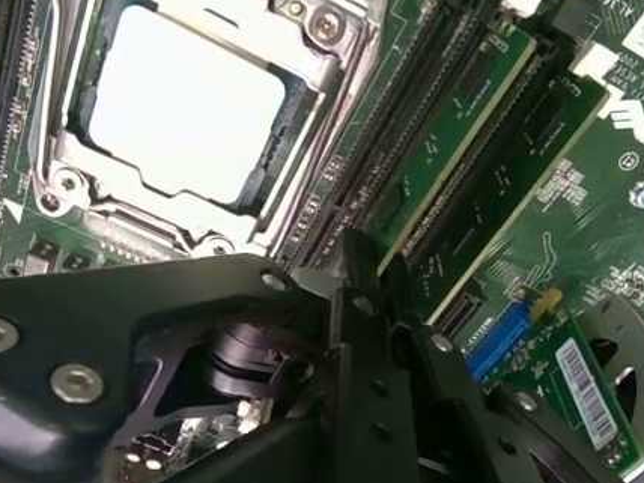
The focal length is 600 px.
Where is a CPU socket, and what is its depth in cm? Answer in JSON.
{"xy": [211, 68], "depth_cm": 14.5}
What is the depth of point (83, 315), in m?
0.081
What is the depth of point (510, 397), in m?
0.118
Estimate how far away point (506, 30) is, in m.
0.135
